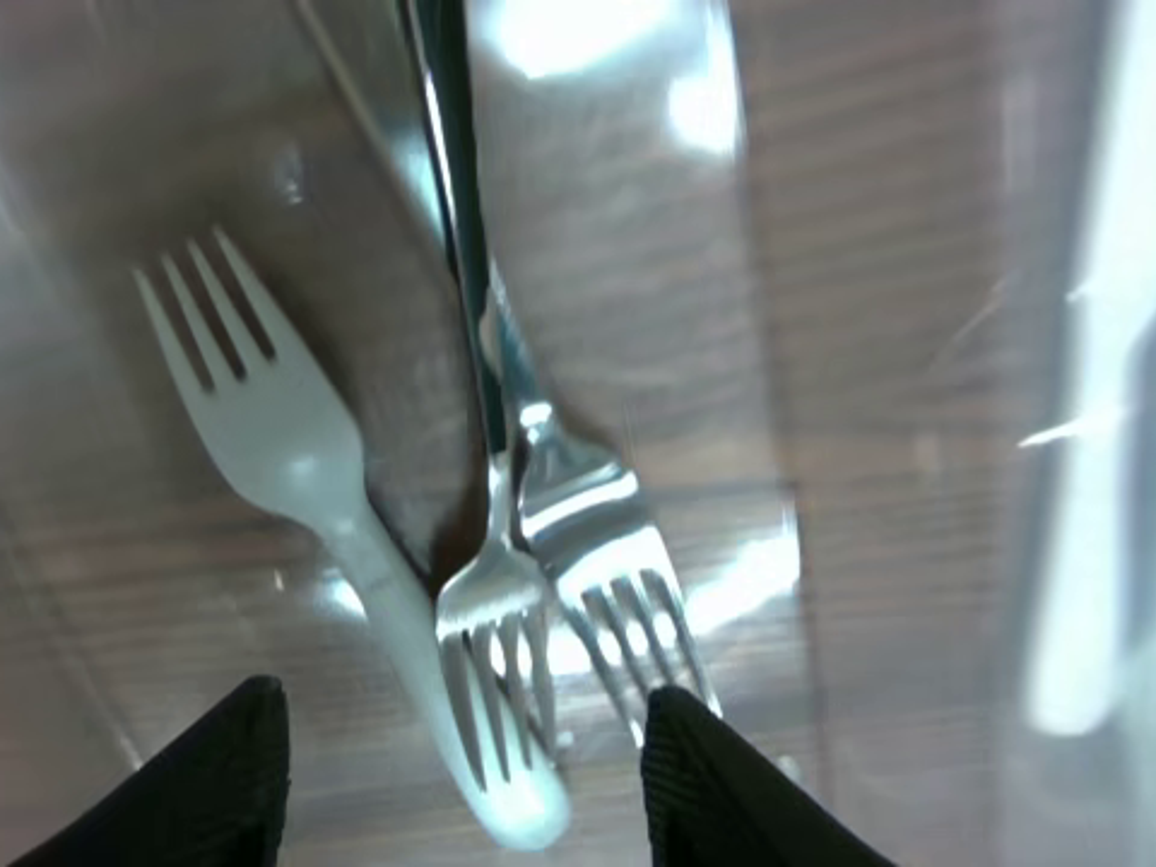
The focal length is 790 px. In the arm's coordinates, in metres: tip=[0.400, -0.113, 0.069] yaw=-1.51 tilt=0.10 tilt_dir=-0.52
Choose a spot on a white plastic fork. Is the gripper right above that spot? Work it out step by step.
White plastic fork: pixel (278, 429)
Where the gripper would land: (447, 471)
Gap right in the picture ≈ -0.033 m
Gap up in the picture ≈ 0.010 m
Picture right, in the arm's axes = (cos(yaw), sin(yaw)) = (cos(-1.51), sin(-1.51)) = (0.061, -0.998)
Picture up, in the arm's axes = (-sin(yaw), cos(yaw)) = (0.998, 0.061)
Move = gap right · picture right + gap up · picture up = -0.033 · (0.061, -0.998) + 0.010 · (0.998, 0.061) = (0.008, 0.034) m
Target = tip + move = (0.400, -0.113) + (0.008, 0.034) = (0.408, -0.079) m
Length of the move = √(0.008² + 0.034²) = 0.035 m
Lined up (within 0.02 m)? 0.035 ≥ 0.02, so no
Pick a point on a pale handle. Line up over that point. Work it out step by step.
Pale handle: pixel (523, 805)
Where the gripper would land: (447, 471)
Gap right in the picture ≈ 0.019 m
Gap up in the picture ≈ -0.090 m
Picture right, in the arm's axes = (cos(yaw), sin(yaw)) = (cos(-1.51), sin(-1.51)) = (0.061, -0.998)
Picture up, in the arm's axes = (-sin(yaw), cos(yaw)) = (0.998, 0.061)
Move = gap right · picture right + gap up · picture up = 0.019 · (0.061, -0.998) + (-0.090) · (0.998, 0.061) = (-0.089, -0.024) m
Target = tip + move = (0.400, -0.113) + (-0.089, -0.024) = (0.311, -0.137) m
Length of the move = √((-0.089)² + (-0.024)²) = 0.092 m
Lined up to begin with (within 0.02 m)? 0.092 ≥ 0.02, so no
